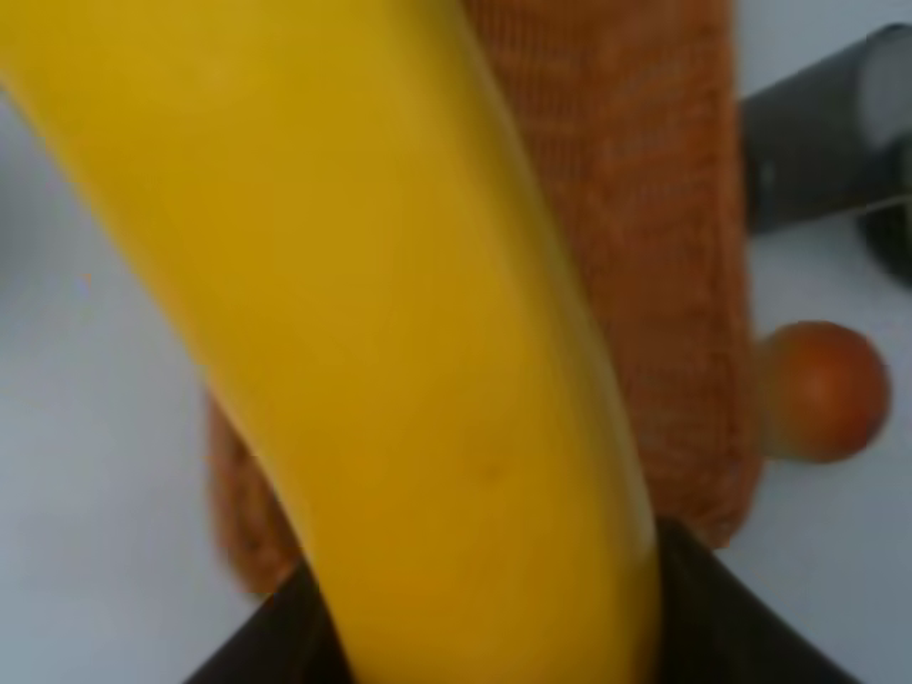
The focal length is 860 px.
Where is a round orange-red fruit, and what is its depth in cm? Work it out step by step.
Location: (820, 391)
Edge pixels: (822, 321), (822, 462)
Size in pixels = 462 - 321 = 141 px
Actual size ≈ 6.2 cm
Distance from the camera = focal length · actual size / size in pixels = 860 · 6.2 / 141 = 37.8 cm
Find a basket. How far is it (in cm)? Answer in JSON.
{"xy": [670, 257], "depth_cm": 31.2}
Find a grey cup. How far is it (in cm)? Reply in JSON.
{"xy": [820, 134], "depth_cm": 33.9}
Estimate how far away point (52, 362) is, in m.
0.27
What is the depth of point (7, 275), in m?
0.26
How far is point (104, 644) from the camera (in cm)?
26.2
